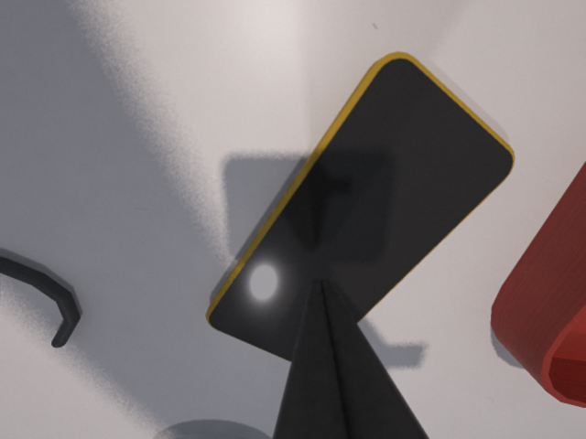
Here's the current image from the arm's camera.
**which one closer to camera, point x=266, y=391 or point x=247, y=178?**
Point x=247, y=178.

**Is point x=69, y=286 nearer the camera than the phone seen at x=364, y=204 is? True or false?**
False.

**In this image, is point x=168, y=60 over 5.1 inches away from the camera? True or false?**
False.

**In this photo, does point x=31, y=160 lie less than 2.4 inches from the point the shot was taken from? True or false?**
False.

**Find the depth of point x=139, y=381.**
5.8 inches.

**Point x=51, y=32 is how far from the camera?**
3.0 inches.

**Tell me how far it is between the phone seen at x=364, y=204 and point x=51, y=32.**
4.8 inches.

